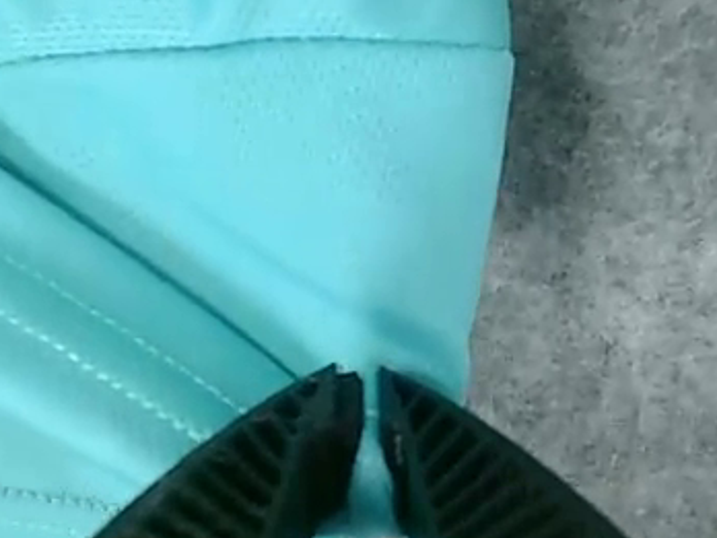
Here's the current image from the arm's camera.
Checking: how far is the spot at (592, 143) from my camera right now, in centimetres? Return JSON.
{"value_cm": 15.6}

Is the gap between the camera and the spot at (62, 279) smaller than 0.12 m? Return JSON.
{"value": false}

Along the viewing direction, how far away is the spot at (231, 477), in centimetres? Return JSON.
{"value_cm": 11.1}

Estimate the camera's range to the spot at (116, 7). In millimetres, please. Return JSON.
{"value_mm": 144}

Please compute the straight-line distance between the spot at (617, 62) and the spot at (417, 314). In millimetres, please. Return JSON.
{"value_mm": 53}

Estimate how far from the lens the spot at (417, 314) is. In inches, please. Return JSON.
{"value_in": 5.7}

